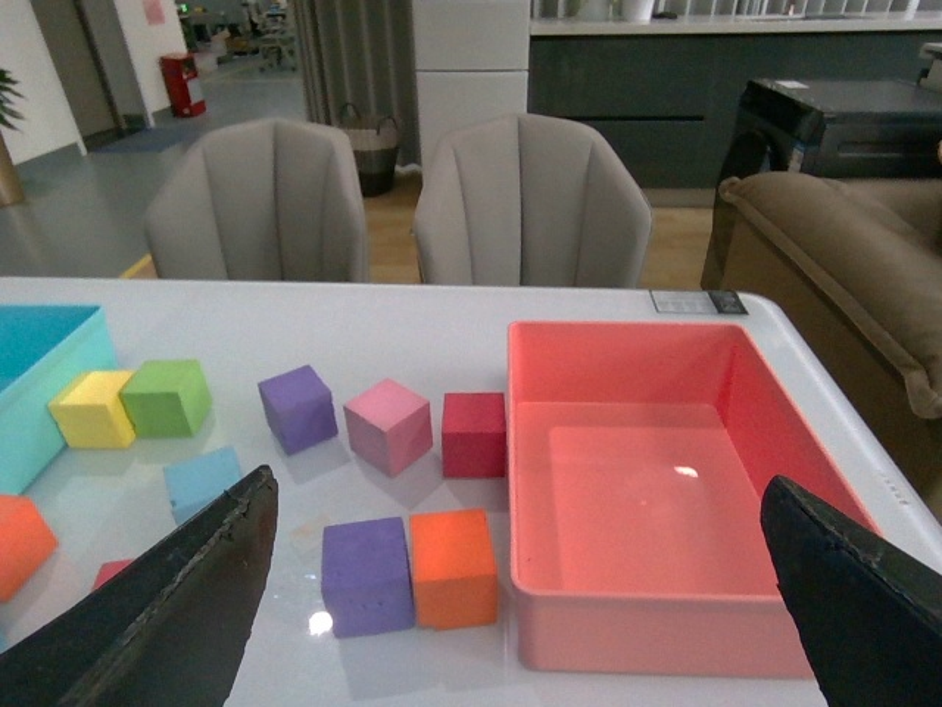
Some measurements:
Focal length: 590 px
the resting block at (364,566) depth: 16 in
